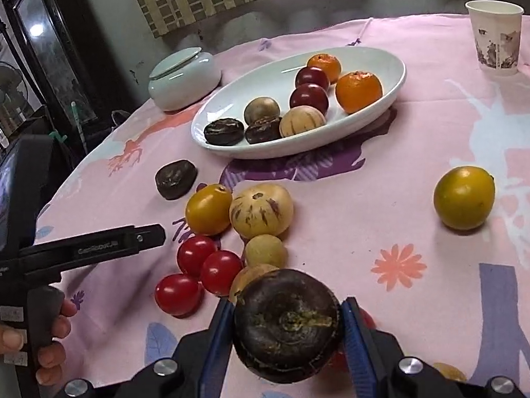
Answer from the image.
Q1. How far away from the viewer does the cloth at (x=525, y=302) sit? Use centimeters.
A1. About 13.5 cm.

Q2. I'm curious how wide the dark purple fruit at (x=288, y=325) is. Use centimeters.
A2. About 3.7 cm.

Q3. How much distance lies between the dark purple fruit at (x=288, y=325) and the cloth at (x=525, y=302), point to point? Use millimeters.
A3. About 134 mm.

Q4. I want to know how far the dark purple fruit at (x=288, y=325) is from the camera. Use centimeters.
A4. About 10.3 cm.

